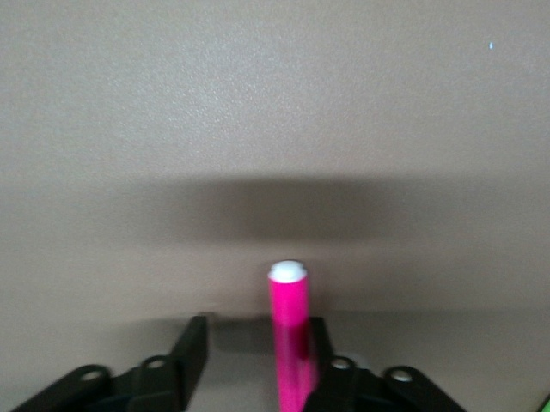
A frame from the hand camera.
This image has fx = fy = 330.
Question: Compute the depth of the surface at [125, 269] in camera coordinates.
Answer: 15.3 cm

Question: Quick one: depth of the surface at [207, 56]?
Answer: 13.5 cm

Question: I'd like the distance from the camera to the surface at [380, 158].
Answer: 14.5 cm

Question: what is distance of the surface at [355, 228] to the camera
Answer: 15.1 cm

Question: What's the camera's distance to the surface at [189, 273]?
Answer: 15.4 cm

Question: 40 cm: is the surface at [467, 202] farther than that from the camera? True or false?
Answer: False

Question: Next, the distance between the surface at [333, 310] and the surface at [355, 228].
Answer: 4.1 cm

